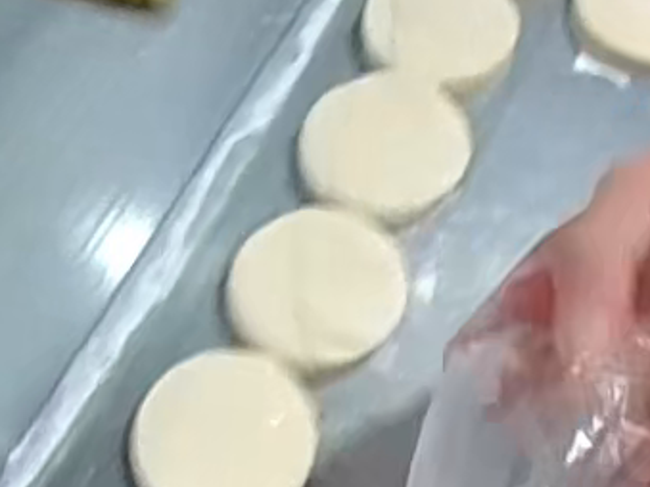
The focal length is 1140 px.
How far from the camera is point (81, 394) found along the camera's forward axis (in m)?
0.593

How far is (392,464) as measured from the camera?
56.3cm

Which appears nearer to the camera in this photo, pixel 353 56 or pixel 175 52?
pixel 353 56

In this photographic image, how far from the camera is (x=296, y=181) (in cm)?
62.5

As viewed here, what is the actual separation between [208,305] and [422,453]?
0.247m

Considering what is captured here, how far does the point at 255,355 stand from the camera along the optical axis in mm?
571

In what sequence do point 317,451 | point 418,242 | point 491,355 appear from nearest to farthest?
point 491,355 < point 317,451 < point 418,242

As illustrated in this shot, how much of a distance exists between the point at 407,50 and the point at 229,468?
25.1 cm

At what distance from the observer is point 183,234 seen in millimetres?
629

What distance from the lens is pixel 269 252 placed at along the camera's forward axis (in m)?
0.601

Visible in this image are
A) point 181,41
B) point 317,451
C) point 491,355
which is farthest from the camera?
point 181,41

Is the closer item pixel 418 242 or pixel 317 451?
pixel 317 451

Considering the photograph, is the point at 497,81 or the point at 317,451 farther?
the point at 497,81

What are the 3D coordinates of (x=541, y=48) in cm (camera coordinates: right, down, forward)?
(12.8, -11.5, 67.1)

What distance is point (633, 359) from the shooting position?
0.380m

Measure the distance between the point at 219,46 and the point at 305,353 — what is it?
24.1 centimetres

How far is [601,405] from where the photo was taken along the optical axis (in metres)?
0.374

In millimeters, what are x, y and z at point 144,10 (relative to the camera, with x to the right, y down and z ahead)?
(-114, -148, 717)

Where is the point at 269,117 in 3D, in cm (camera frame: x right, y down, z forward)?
(-3.2, -7.2, 65.2)

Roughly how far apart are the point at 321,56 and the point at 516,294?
29.3 centimetres

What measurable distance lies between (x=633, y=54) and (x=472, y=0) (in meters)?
0.101

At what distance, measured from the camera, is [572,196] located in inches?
25.05

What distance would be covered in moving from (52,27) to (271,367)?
0.296 metres
